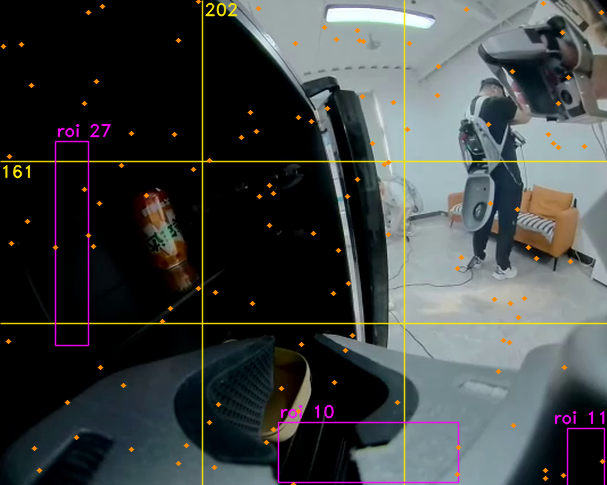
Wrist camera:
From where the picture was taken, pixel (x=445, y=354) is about 674 mm away.
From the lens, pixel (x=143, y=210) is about 164 mm away.
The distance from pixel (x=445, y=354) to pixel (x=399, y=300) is 576 mm.
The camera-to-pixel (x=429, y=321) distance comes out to 927 mm.
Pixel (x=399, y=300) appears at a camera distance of 1233 mm.
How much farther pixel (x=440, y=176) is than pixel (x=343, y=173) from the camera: 2616 mm.
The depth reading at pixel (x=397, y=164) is 3036 mm.
